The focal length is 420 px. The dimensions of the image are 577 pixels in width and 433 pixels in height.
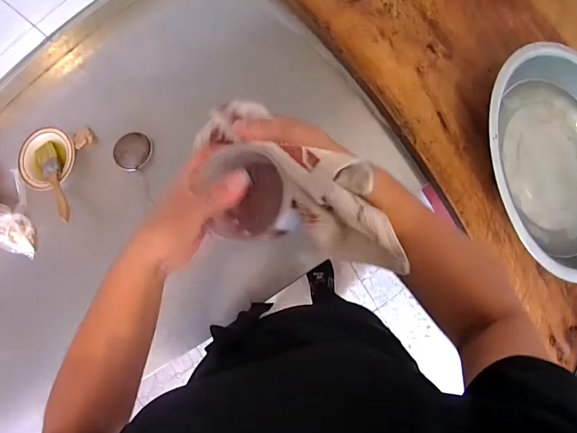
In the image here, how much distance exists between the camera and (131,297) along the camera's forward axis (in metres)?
0.346

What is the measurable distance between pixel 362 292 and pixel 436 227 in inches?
43.88

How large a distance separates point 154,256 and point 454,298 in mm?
272

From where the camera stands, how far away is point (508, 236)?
64.7cm

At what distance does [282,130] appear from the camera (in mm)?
370

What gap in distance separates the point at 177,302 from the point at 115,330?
334mm

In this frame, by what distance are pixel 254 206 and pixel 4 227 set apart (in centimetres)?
47.5

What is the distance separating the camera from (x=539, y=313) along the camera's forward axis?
64.8 centimetres

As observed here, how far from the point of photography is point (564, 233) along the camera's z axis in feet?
1.948

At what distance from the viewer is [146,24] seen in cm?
68.6

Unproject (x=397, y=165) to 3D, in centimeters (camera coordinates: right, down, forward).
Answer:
(18.5, -8.5, 68.8)

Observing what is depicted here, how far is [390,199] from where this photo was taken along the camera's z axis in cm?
38.1

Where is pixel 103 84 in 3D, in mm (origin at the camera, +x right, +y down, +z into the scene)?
(-317, -243, 678)

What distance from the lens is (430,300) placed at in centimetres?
38.4

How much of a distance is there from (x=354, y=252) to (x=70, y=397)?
30.7 cm

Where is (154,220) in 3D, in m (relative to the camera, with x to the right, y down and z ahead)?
(-0.111, 0.003, 0.339)

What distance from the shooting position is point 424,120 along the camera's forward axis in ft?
2.127
